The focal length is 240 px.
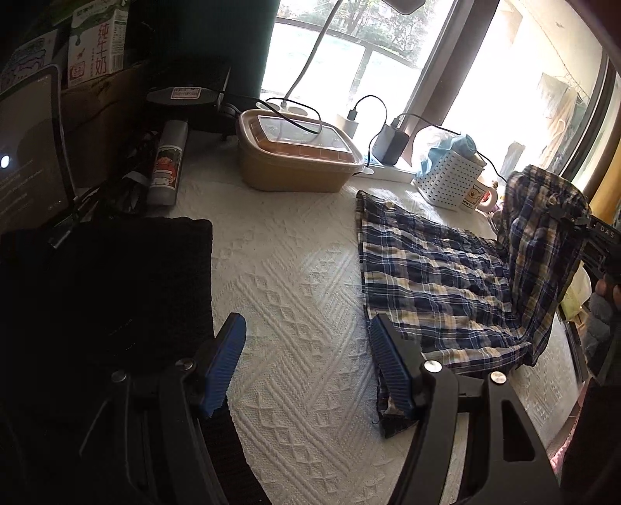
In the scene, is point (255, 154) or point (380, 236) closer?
point (255, 154)

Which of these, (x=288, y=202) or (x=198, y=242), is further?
(x=288, y=202)

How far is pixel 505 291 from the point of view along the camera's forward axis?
0.253m

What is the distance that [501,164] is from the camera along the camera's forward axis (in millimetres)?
1336

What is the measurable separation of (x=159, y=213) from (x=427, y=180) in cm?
43.2

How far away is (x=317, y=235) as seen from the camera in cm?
25.4

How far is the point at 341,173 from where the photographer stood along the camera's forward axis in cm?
28.4

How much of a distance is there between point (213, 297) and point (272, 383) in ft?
0.257

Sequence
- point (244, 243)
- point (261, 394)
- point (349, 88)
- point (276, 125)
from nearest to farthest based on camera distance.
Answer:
point (261, 394) → point (244, 243) → point (276, 125) → point (349, 88)

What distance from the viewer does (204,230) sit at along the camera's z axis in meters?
0.157

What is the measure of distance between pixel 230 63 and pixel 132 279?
280mm

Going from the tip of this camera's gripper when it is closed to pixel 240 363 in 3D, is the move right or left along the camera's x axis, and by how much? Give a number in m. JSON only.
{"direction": "left", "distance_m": 0.046}

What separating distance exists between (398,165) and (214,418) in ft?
1.508

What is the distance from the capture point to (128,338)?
110mm

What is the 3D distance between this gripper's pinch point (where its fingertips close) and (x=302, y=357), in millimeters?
51

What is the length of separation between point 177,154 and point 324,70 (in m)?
1.753

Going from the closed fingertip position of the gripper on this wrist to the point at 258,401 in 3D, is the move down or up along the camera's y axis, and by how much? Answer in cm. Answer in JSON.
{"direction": "down", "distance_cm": 6.0}

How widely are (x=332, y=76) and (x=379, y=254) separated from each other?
70.33 inches

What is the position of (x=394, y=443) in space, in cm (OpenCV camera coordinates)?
(6.7, 14.4, 13.4)

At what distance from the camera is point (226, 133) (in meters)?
0.316

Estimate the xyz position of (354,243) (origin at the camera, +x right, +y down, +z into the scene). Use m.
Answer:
(0.053, -0.015, 0.264)

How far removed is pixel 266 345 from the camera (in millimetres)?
162

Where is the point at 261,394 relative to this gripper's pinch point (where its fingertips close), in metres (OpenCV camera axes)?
(-0.030, 0.056, 0.007)

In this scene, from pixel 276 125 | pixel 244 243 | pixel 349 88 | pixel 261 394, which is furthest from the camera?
pixel 349 88

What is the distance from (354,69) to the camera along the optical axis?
1361 millimetres

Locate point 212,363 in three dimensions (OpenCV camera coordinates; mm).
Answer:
(-35, 39, 76)

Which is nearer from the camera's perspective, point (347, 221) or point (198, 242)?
point (198, 242)
